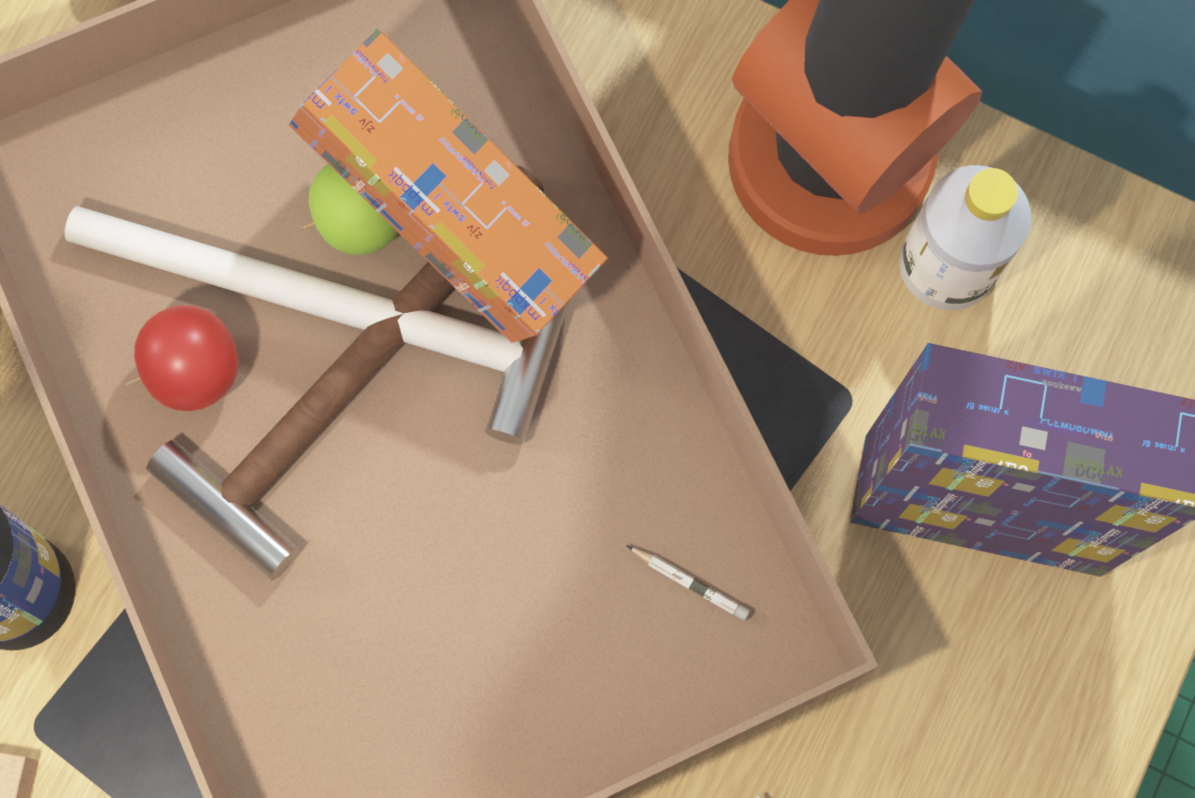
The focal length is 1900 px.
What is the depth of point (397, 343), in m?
1.26
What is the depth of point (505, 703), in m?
1.22
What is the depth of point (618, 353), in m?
1.28
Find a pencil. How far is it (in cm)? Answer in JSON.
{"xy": [693, 584], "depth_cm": 123.5}
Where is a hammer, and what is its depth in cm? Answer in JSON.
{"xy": [338, 307], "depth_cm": 126.0}
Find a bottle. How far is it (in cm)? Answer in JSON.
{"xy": [964, 237], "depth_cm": 119.8}
